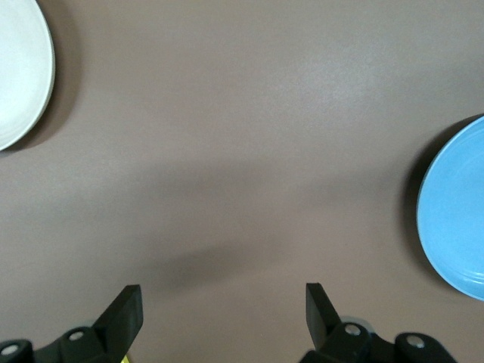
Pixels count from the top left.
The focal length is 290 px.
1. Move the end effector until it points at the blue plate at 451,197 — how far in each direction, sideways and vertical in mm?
Correction is 224 mm right and 30 mm up.
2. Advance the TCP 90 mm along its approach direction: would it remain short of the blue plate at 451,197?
yes
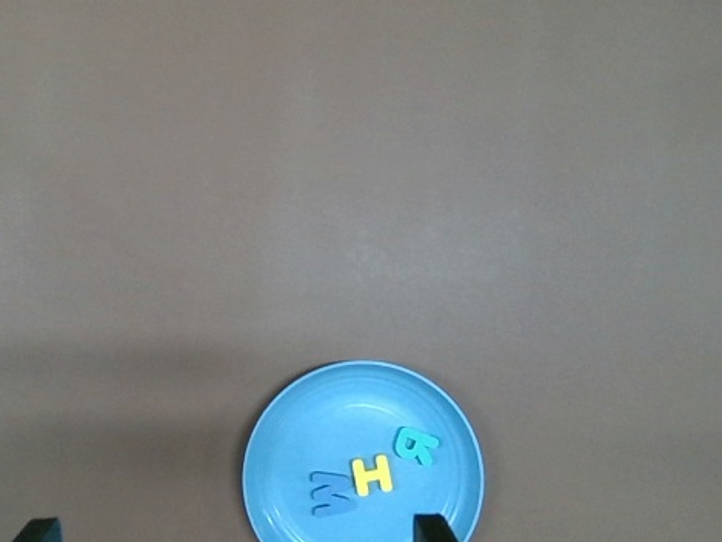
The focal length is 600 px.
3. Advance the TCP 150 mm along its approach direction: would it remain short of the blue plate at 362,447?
yes
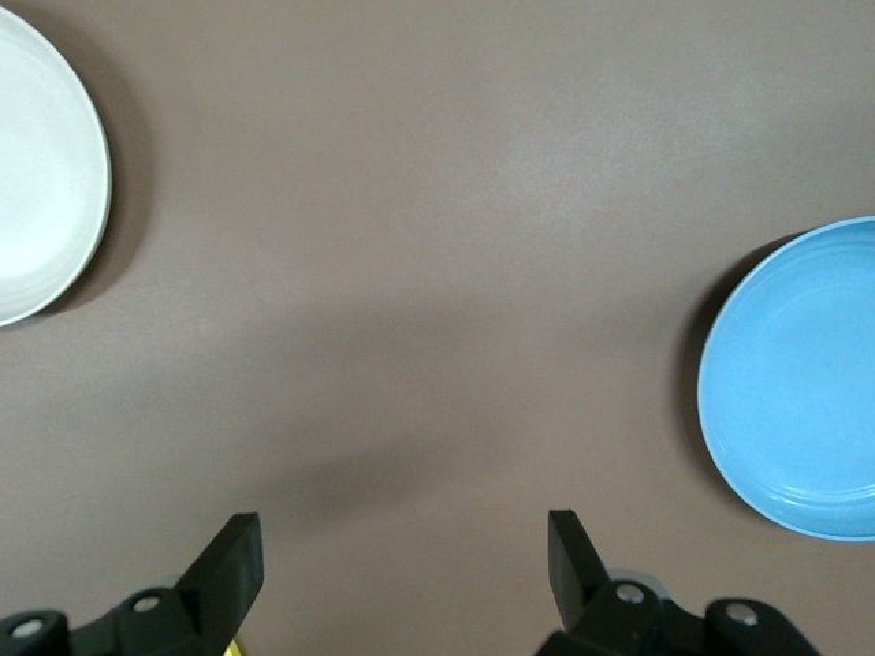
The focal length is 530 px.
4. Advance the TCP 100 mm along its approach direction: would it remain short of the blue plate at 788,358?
yes
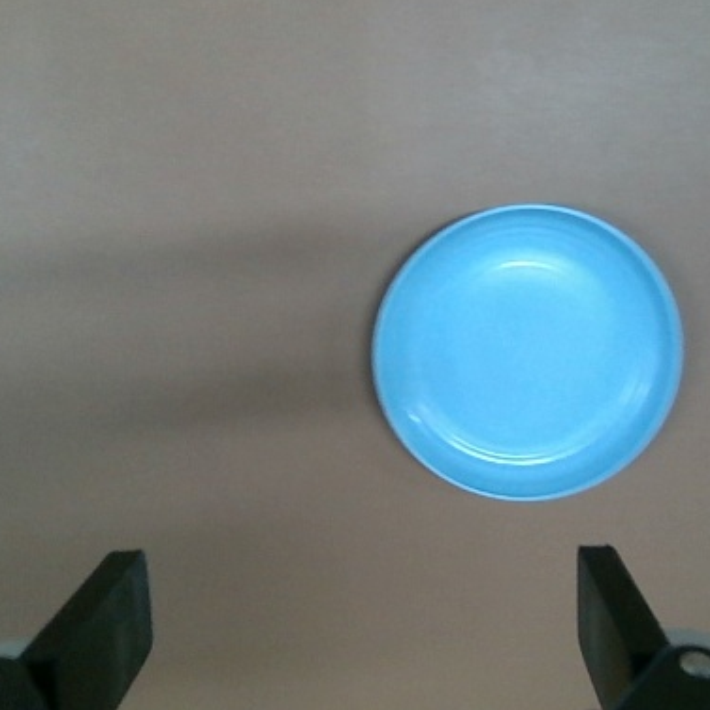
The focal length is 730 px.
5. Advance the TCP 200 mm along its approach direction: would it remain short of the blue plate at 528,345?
yes
